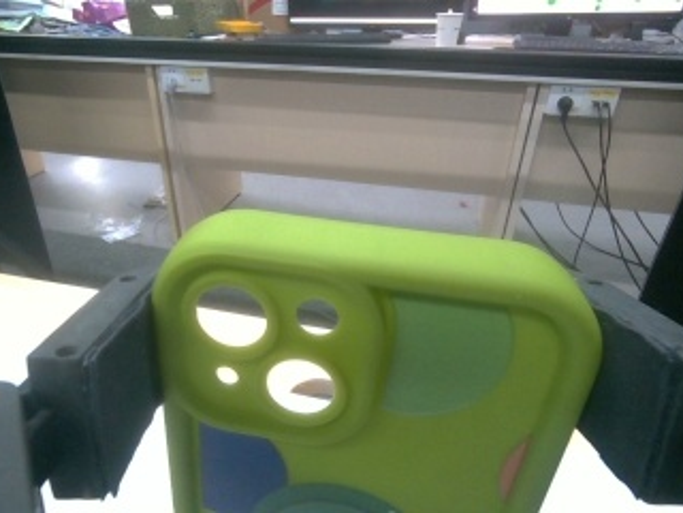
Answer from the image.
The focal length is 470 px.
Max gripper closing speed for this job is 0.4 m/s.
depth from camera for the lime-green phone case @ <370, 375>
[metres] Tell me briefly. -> The estimated depth of the lime-green phone case @ <370, 375> from the camera is 0.081 m.
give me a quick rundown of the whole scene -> A green phone case with camera cutouts and coloured shapes on its back is held between two dark gripper jaws over a bright white surface. Behind it is a long desk with a dark top, with screens, a cup and assorted items on it. Wall-style sockets are fixed to the panels under the desk, with black cables hanging from the one on the right.
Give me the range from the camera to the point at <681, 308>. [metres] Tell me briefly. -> Relative to the camera, the point at <681, 308> sits at a depth of 1.191 m.
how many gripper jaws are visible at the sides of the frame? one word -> Two
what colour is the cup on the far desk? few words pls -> White
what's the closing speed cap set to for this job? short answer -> 0.4 m/s
